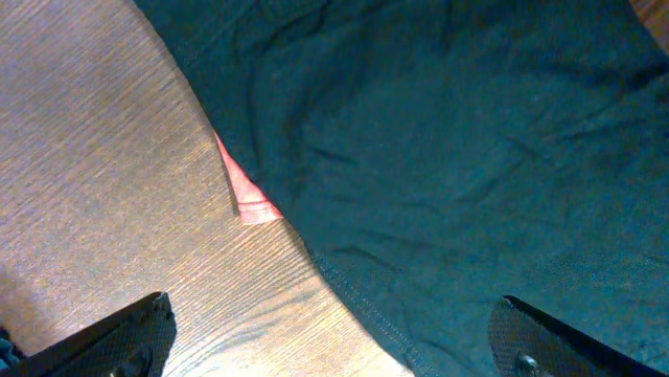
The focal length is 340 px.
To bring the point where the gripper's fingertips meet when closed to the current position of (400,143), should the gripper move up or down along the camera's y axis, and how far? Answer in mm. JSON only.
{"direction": "up", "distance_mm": 65}

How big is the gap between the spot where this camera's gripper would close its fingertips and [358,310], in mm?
179

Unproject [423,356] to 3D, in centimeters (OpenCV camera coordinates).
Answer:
(7.4, 13.5, 27.0)

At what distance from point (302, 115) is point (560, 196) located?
0.196 metres

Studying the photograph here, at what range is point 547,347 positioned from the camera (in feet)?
0.234

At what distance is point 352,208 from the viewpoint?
0.242 meters

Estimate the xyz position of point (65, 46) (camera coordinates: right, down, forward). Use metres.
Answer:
(-0.186, -0.098, 0.235)

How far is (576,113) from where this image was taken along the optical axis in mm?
235

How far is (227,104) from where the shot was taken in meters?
0.230

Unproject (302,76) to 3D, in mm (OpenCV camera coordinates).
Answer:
(-19, -73, 226)

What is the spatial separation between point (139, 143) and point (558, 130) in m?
0.301

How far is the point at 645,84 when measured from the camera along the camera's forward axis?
23.2 cm

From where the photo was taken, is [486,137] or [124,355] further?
[486,137]

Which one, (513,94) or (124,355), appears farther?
(513,94)

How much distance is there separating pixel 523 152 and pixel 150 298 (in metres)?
0.245

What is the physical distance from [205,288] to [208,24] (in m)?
0.190

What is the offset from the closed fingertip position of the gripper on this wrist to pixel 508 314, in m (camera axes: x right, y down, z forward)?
(0.046, -0.002, -0.009)

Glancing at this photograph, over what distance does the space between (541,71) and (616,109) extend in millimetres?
61

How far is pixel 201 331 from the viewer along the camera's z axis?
26.5 centimetres

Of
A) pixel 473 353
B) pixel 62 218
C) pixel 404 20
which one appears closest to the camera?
pixel 404 20

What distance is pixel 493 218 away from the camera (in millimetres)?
249

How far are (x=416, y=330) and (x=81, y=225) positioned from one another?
0.267 metres

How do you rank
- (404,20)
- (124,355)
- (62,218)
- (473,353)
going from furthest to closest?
(473,353) → (62,218) → (404,20) → (124,355)

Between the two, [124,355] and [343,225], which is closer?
[124,355]

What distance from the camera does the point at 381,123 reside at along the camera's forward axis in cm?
23.1

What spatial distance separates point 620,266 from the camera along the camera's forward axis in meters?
0.255

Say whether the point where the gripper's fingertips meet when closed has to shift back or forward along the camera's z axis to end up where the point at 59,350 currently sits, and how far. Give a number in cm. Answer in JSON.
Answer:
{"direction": "back", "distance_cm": 3.4}
